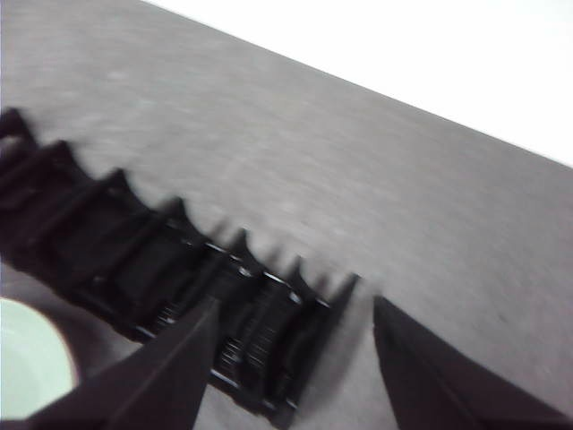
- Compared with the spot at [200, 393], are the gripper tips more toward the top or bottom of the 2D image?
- top
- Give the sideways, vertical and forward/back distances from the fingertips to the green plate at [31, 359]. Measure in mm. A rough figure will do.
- 220 millimetres to the left, 164 millimetres down, 167 millimetres forward
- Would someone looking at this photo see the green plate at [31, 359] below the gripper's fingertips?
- yes
